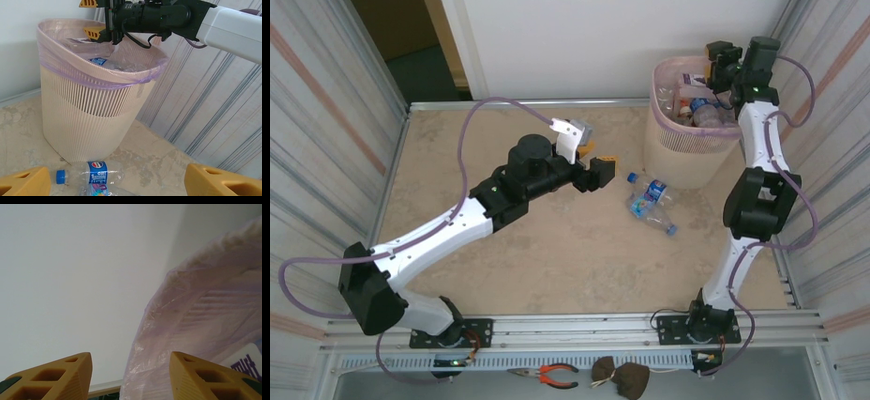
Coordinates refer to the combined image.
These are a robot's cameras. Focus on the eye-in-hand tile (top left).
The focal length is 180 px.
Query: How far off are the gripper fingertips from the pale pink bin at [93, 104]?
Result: 231 mm from the fingertips.
